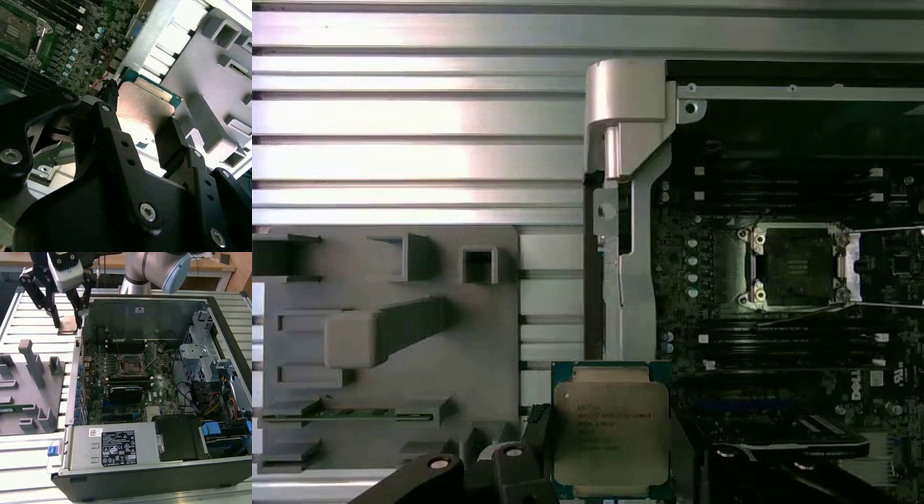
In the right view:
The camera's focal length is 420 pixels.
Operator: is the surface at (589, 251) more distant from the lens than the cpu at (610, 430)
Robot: Yes.
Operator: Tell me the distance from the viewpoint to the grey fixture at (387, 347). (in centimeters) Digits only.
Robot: 23.6
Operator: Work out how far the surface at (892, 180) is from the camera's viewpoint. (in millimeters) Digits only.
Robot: 355
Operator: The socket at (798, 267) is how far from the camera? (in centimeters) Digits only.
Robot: 34.9
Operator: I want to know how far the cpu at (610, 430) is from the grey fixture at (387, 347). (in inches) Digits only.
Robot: 5.8
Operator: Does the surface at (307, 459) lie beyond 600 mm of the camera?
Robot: No.
